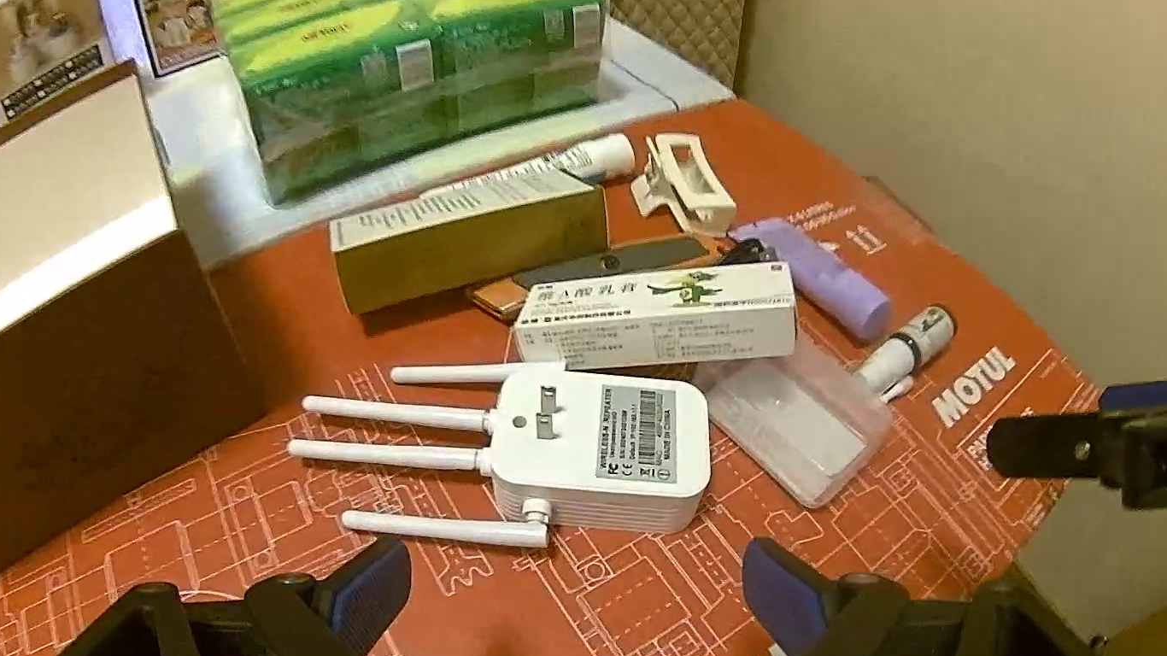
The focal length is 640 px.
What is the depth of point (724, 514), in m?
0.270
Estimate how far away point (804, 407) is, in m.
0.303
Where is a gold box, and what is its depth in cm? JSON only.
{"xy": [469, 250], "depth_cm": 31.6}
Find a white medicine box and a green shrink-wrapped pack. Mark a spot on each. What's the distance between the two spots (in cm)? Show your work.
White medicine box: at (657, 319), depth ≈ 27.3 cm
Green shrink-wrapped pack: at (418, 62), depth ≈ 36.4 cm
Gap across the image ≈ 22.7 cm
Depth gap = 36.4 - 27.3 = 9.1 cm
Straight-line distance = √(gap across the image² + depth gap²) = √(22.7² + 9.1²) = 24.5 cm
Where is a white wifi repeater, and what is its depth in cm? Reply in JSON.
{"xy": [597, 451], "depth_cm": 24.9}
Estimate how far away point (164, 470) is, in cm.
26.2
